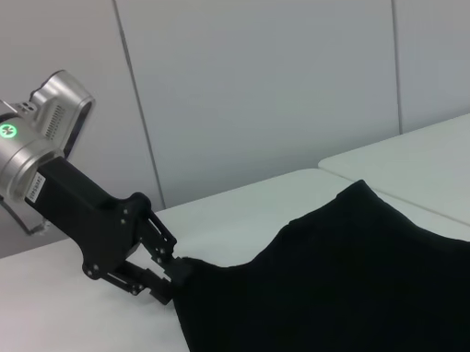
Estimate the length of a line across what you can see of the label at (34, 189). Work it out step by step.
Actual size ≈ 2.5 cm
Opposite edges: (30, 201), (41, 174)
Size in pixels = √((41 - 30)² + (201 - 174)²) = 29 px
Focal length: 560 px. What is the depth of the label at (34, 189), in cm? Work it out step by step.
Distance = focal length × actual size / size in pixels = 560 × 2.5 / 29 = 48.3 cm
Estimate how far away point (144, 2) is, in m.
0.709
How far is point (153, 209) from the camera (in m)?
0.795
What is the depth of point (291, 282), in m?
0.489
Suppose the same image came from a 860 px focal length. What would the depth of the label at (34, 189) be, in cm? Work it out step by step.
Distance = focal length × actual size / size in pixels = 860 × 2.5 / 29 = 74.1 cm
